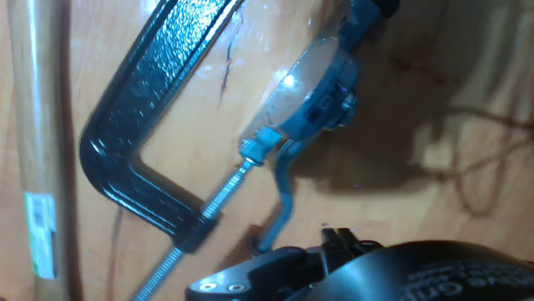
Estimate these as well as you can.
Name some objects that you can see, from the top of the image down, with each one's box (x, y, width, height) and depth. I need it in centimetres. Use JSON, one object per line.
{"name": "wooden handle", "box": [8, 0, 60, 301], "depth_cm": 26.7}
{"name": "black metal C-clamp", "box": [80, 0, 319, 300], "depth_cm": 22.6}

